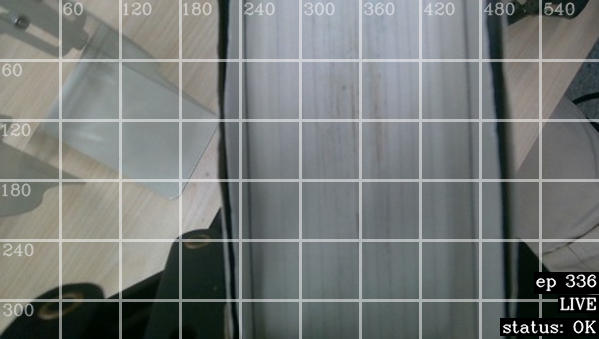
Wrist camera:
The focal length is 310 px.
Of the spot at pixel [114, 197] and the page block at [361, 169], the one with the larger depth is the spot at pixel [114, 197].
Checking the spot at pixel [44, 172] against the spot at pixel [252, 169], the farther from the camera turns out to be the spot at pixel [44, 172].
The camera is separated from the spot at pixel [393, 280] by 6 centimetres.
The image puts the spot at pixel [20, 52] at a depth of 27 centimetres.
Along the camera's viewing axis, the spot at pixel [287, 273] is 6 centimetres out.
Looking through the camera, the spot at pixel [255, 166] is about 6 centimetres away.
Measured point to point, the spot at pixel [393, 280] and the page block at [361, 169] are 2 centimetres apart.
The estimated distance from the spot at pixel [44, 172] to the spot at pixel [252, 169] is 29 centimetres.
